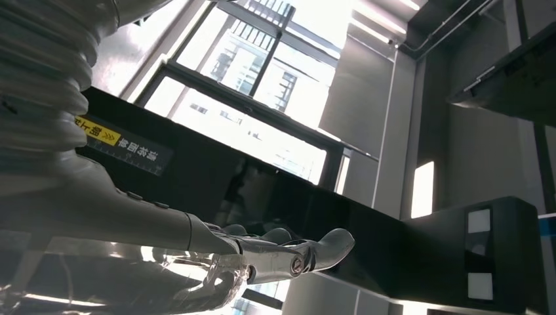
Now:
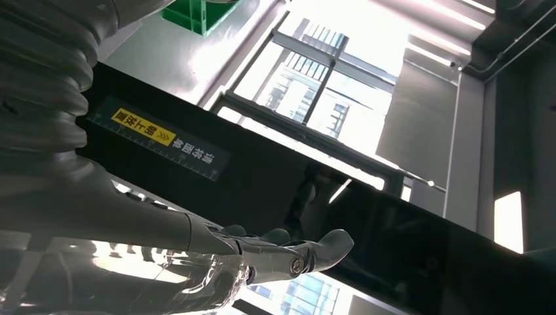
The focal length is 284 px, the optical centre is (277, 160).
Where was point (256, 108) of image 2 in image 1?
[200, 79]
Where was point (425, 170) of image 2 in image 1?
[363, 142]
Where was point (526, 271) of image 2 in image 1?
[404, 234]
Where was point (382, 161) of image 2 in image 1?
[325, 134]
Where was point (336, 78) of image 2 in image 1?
[283, 49]
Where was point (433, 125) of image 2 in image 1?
[370, 99]
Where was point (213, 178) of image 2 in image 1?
[158, 174]
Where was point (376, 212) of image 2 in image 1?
[297, 196]
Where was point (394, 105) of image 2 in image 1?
[337, 79]
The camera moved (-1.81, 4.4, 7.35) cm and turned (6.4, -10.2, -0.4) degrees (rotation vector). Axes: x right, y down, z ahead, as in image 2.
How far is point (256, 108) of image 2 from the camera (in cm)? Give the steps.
Match in image 1: (200, 79)
Lens distortion: small
Without the rotation = (200, 79) rotated by (-6.4, 10.2, 0.4) degrees = (254, 114)
Shift in y = 114 − 108 = 6 px, too small to triangulate
Estimated depth ≈ 293.1 cm
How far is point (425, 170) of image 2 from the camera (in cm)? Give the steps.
Match in image 1: (363, 142)
Lens distortion: small
Without the rotation = (363, 142) rotated by (-6.4, 10.2, 0.4) degrees = (422, 175)
Shift in y = 175 − 170 = 5 px, too small to triangulate
Estimated depth ≈ 312.5 cm
